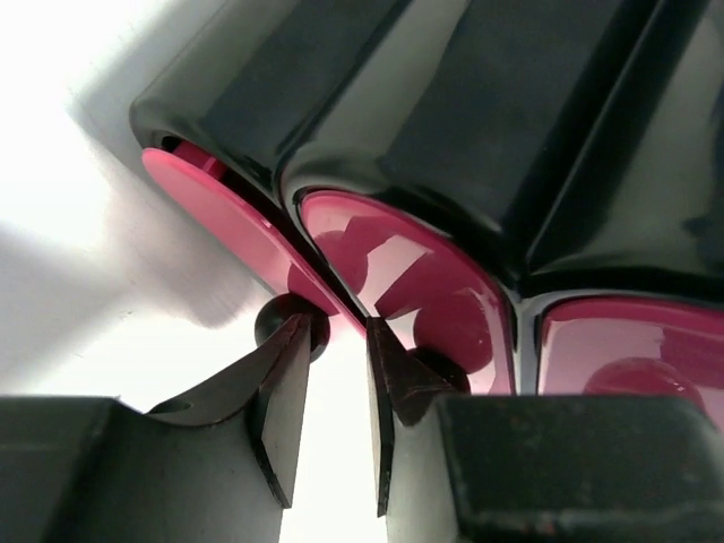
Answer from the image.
Along the approach vector, what's the offset from the TCP to the black knob seen at [285, 306]?
0.6 inches
Give me the side offset to the black knob seen at [285, 306], measured from the fingertips.
0.8 inches left
